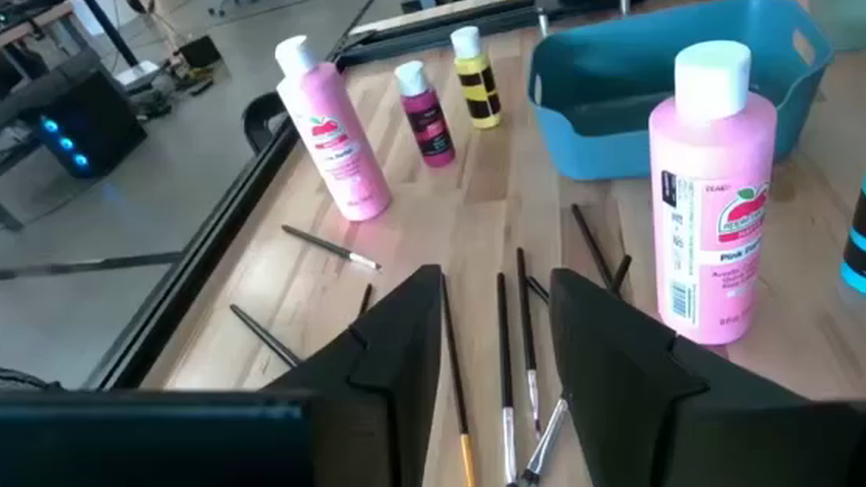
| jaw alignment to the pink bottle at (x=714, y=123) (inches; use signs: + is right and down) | +3.8, -0.8 |
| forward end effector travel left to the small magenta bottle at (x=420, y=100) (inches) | 14.2 |
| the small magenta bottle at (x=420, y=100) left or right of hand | left |
